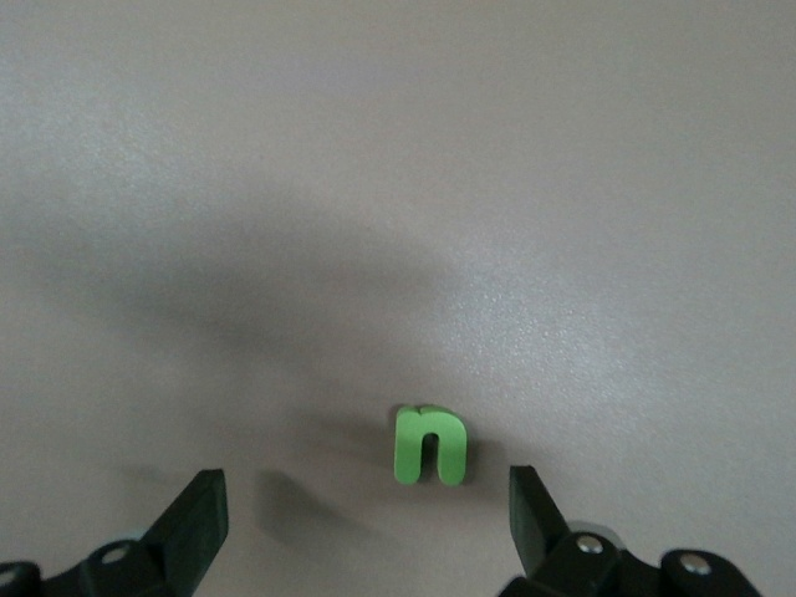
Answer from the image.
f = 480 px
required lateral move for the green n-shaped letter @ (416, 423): Right
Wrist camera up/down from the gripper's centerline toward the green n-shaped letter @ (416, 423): Up
